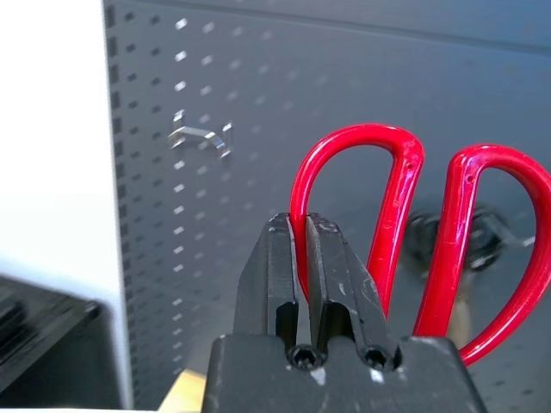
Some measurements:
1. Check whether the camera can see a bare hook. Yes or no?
yes
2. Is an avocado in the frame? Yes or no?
no
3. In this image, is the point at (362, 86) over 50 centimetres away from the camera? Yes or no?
no
